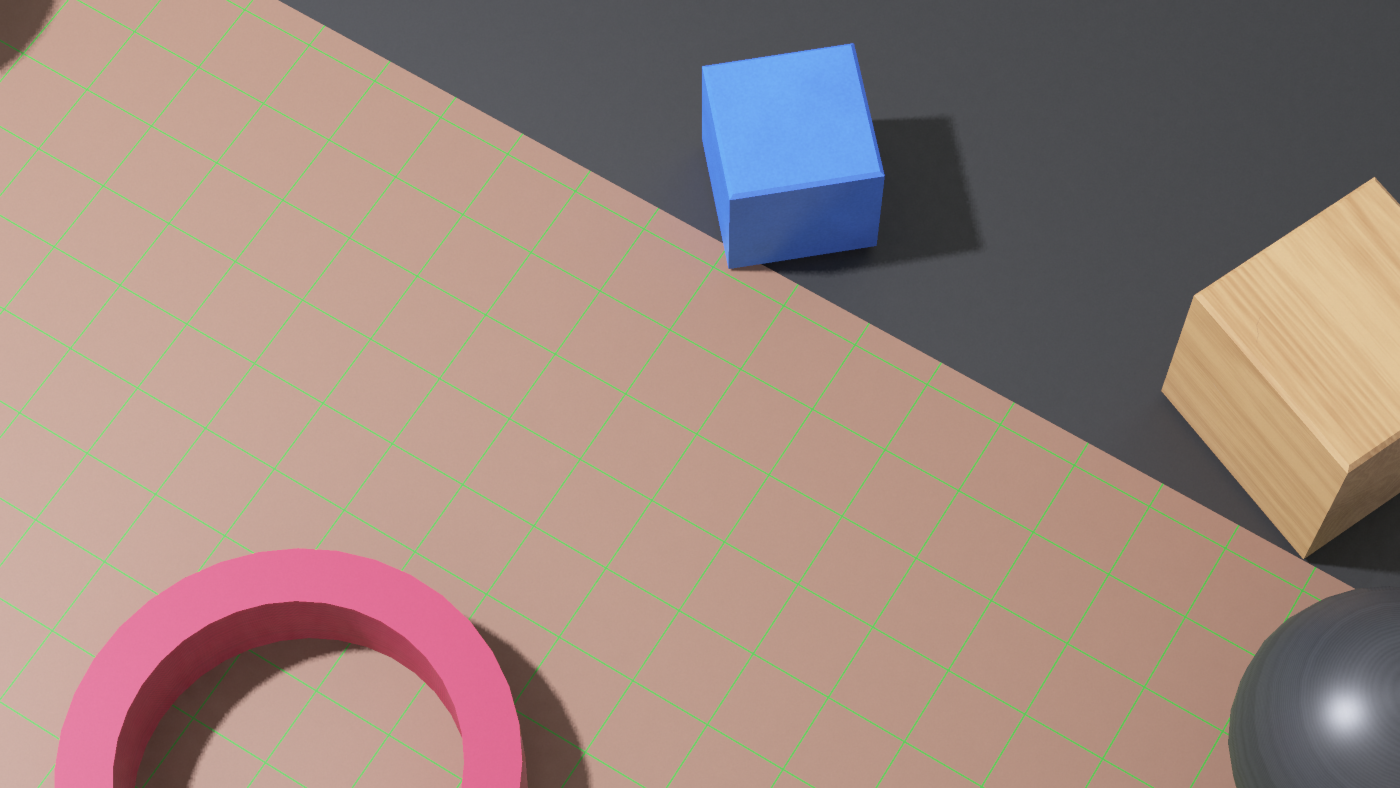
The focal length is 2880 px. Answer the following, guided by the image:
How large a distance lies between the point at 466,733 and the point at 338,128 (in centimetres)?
17.2

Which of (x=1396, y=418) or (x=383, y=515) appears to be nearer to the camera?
(x=1396, y=418)

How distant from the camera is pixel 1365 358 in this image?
633 mm

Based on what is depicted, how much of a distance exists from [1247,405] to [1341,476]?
3.1 centimetres

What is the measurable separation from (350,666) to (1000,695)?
0.148 meters

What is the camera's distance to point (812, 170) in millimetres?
671

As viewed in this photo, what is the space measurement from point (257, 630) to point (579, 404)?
9.4 cm

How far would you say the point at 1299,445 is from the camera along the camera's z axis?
25.03 inches

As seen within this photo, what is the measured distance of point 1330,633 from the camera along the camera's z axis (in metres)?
0.600

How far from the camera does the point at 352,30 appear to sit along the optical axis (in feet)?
2.399

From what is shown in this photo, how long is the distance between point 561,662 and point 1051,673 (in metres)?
0.112

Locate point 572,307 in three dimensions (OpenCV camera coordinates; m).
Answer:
(-0.031, -0.021, 0.697)

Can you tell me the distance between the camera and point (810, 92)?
0.680 m

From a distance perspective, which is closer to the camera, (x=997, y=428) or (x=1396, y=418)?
(x=1396, y=418)

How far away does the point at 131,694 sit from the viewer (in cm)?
63.1

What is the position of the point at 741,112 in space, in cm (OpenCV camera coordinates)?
(1.0, -6.6, 67.7)

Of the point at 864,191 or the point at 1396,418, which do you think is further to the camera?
the point at 864,191

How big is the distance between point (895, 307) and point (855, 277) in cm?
1.3

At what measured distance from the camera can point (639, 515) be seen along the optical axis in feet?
2.212

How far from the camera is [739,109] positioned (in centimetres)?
67.8

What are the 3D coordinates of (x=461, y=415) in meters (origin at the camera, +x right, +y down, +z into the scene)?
(-0.057, 0.005, 0.685)
